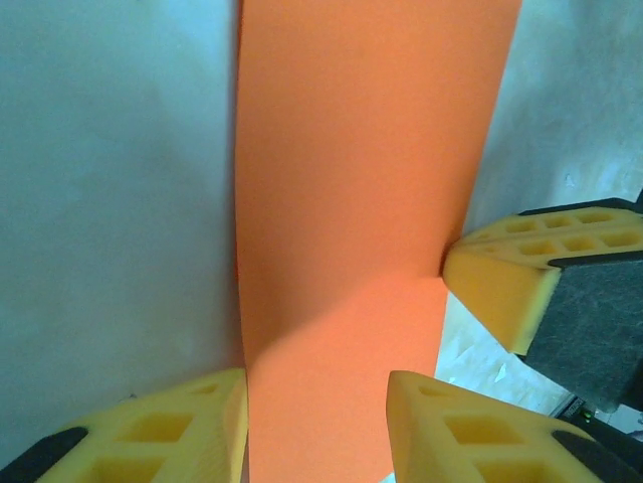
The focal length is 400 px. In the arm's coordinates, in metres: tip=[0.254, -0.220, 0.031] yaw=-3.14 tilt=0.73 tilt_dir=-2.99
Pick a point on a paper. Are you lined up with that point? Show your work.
Paper: pixel (352, 201)
Going straight down, the gripper lands at: (275, 356)
Offset right in the picture ≈ 0.026 m
Offset up in the picture ≈ 0.038 m
Picture right, in the arm's axes = (cos(yaw), sin(yaw)) = (cos(-3.14), sin(-3.14)) = (-1.000, -0.002)
Picture up, in the arm's axes = (-sin(yaw), cos(yaw)) = (0.002, -1.000)
Move = offset right × picture right + offset up × picture up = 0.026 × (-1.000, -0.002) + 0.038 × (0.002, -1.000) = (-0.026, -0.038) m
Target = tip + move = (0.254, -0.220) + (-0.026, -0.038) = (0.228, -0.258) m
Length of the move = √((-0.026)² + (-0.038)²) = 0.046 m
Lined up (within 0.02 m)? 0.046 ≥ 0.02, so no
